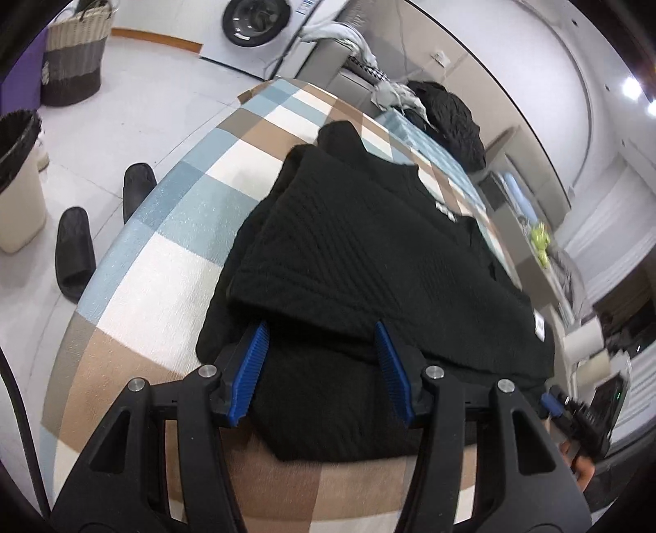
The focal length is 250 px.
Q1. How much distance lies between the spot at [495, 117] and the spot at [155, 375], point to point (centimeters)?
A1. 327.2 cm

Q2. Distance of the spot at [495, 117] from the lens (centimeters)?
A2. 202.7 cm

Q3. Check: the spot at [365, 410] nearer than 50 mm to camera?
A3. No

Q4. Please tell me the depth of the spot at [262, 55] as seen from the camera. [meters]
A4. 1.427 m

